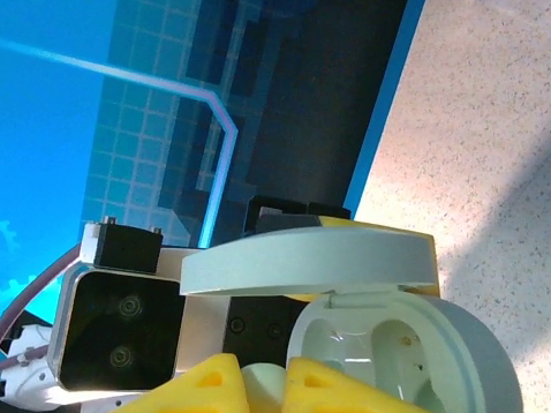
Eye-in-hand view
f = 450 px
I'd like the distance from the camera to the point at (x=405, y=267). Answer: ~0.070 meters
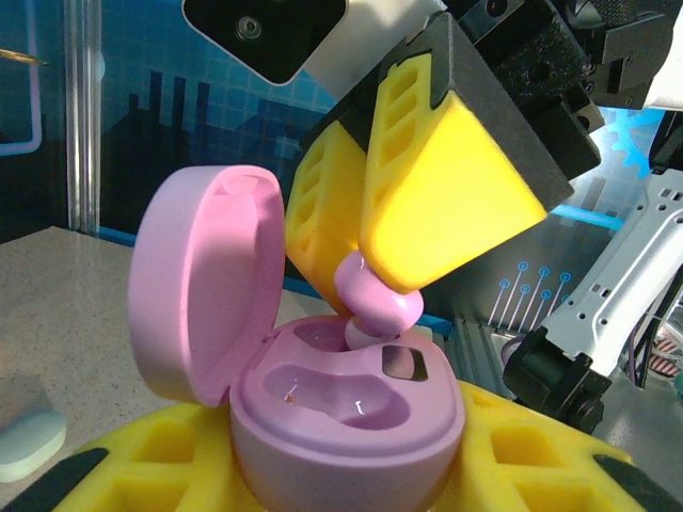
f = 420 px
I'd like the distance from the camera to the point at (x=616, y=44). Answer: ~0.183 meters
